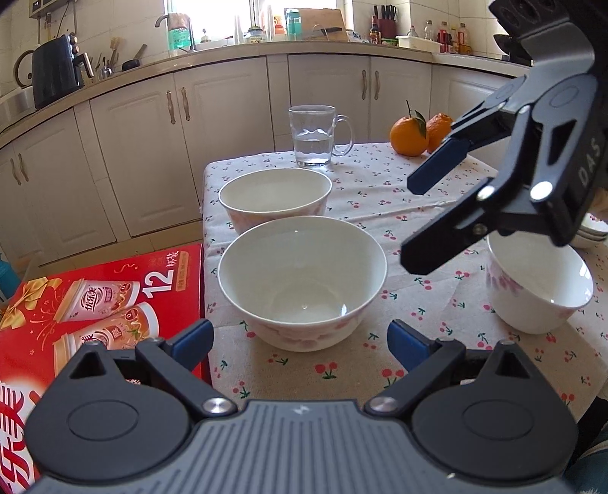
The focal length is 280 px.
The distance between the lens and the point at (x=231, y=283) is 17.8cm.
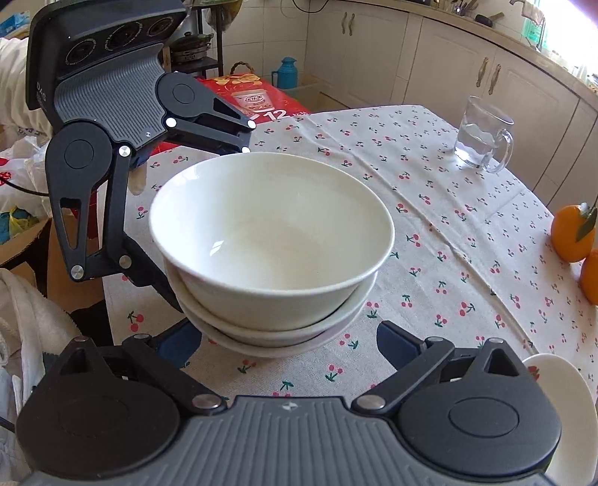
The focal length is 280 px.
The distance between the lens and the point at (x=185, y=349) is 10.8cm.
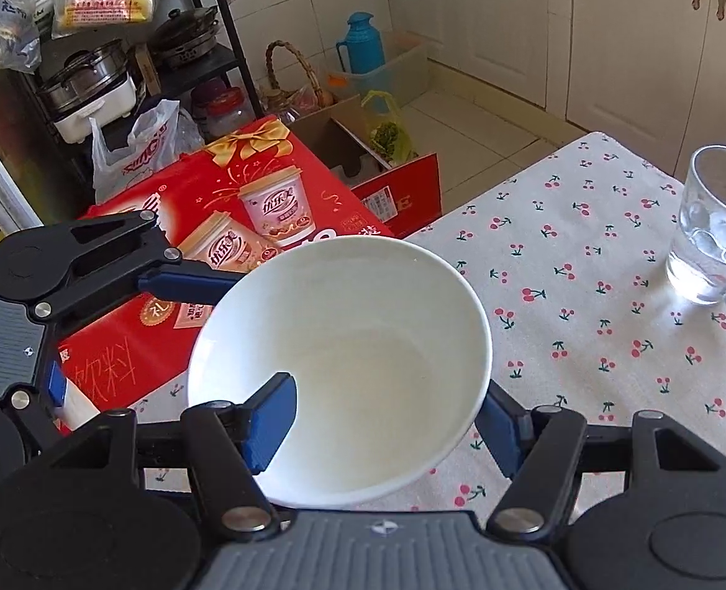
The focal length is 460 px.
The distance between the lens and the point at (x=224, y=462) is 7.3cm.
